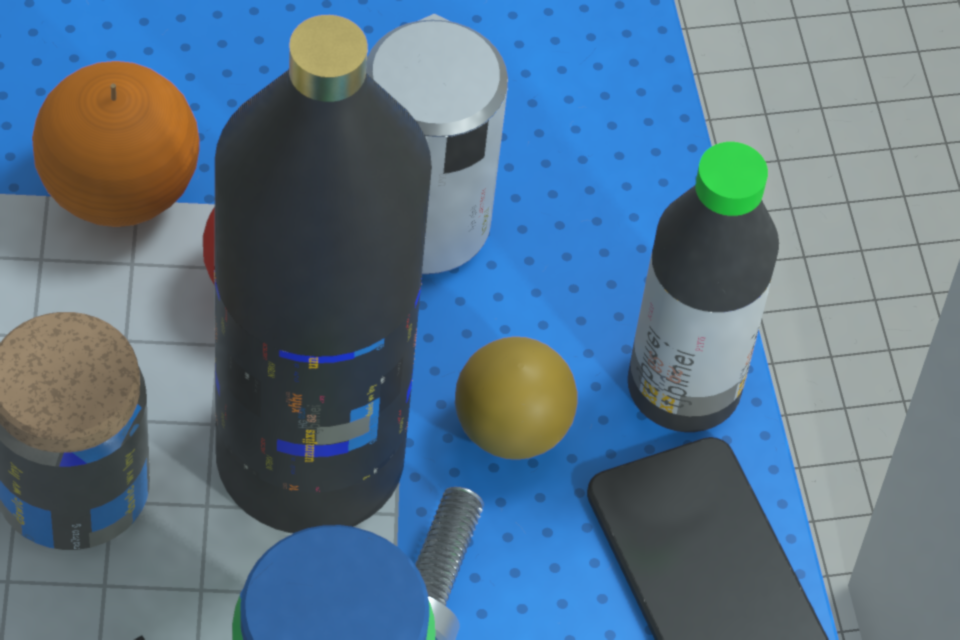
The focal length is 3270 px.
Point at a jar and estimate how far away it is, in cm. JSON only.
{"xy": [71, 431], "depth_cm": 140.0}
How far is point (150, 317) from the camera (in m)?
1.55
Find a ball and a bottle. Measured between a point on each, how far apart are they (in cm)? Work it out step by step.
Ball: at (516, 398), depth ≈ 148.2 cm
Bottle: at (317, 286), depth ≈ 132.0 cm
Offset in the image plane ≈ 9.6 cm
Depth offset = 148.2 − 132.0 = 16.2 cm
Straight-line distance = √(offset in the image plane² + depth offset²) = √(9.6² + 16.2²) = 18.8 cm
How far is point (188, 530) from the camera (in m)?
1.49
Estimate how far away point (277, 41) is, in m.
1.65
